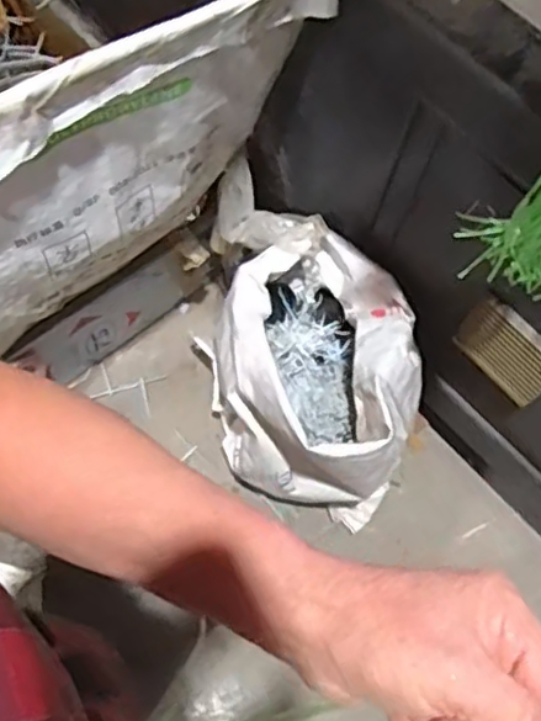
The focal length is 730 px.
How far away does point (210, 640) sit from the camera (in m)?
1.30

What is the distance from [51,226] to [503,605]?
0.74 m

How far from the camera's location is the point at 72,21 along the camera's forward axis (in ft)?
4.94

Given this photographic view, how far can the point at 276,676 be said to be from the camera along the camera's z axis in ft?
4.08

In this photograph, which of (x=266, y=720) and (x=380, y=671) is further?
(x=266, y=720)

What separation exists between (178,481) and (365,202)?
0.91 m

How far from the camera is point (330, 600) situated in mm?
275

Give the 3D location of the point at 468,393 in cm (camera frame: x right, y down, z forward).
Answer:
(32.9, 5.5, 125.7)

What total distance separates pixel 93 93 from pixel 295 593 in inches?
25.13

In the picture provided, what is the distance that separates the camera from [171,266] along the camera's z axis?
4.334 feet

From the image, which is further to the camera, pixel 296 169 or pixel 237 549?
pixel 296 169

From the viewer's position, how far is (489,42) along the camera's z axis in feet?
2.55

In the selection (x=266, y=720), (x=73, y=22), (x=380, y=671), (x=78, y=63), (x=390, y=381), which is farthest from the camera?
(x=73, y=22)

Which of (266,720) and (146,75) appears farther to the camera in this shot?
(266,720)

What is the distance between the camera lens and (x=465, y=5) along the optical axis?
79.6cm

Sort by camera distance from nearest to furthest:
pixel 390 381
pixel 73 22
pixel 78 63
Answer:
pixel 78 63, pixel 390 381, pixel 73 22

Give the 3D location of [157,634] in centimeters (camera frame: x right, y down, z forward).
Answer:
(-20.5, 48.7, 130.2)

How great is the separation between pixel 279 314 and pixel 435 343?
273mm

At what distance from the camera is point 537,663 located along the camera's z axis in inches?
10.82

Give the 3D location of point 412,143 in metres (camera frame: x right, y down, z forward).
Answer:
(0.189, -0.294, 1.001)

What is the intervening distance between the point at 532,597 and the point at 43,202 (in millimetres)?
1092

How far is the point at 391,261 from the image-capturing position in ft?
4.00

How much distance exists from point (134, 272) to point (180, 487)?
0.98 metres
